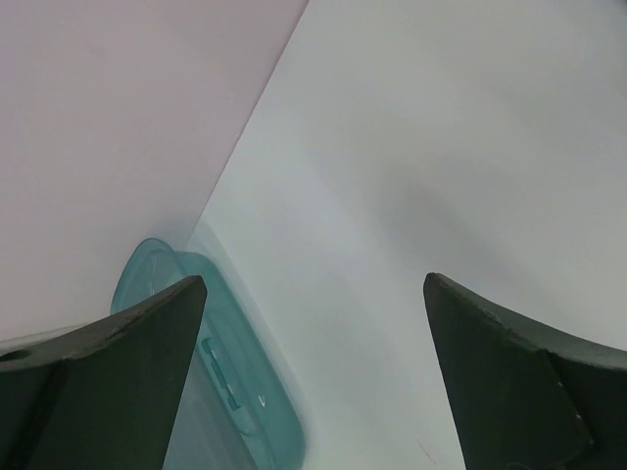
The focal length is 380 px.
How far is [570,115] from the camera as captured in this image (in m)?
0.241

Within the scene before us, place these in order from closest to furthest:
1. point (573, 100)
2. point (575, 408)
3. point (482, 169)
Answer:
point (575, 408) → point (573, 100) → point (482, 169)

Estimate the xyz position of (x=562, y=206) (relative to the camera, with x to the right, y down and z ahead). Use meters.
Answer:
(0.160, -0.021, 0.247)

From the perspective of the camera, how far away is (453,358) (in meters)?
0.121

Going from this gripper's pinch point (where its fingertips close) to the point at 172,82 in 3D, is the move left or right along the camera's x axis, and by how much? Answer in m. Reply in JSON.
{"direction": "left", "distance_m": 0.136}

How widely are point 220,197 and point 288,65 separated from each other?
19.0 cm

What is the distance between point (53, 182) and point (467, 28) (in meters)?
0.393

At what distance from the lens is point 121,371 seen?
8.8 centimetres

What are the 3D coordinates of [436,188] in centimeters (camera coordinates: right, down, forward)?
(9.5, -3.9, 30.4)

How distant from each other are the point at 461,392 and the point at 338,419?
0.314 meters

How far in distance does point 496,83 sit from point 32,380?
30.0 centimetres

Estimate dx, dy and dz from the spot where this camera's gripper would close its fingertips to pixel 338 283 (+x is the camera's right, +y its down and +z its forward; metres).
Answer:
(0.023, 0.027, 0.230)

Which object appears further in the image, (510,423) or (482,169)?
(482,169)

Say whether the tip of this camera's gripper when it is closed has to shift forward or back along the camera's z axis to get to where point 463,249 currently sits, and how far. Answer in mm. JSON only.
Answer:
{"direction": "forward", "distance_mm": 143}

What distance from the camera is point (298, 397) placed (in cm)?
43.0

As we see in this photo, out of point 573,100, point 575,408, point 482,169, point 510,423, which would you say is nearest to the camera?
point 575,408

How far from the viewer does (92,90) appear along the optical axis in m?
0.327

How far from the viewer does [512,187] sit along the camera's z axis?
0.874ft

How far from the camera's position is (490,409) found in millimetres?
95

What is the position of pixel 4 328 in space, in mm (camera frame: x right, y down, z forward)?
(-398, 115, 482)

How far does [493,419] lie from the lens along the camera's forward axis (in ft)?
0.308

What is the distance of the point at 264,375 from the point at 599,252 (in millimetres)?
366

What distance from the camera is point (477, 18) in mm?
272

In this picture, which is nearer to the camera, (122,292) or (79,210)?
(79,210)

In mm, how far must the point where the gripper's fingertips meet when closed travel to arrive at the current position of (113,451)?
84

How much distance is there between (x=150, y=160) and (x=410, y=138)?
28.0 cm

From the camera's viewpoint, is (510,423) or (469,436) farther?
(469,436)
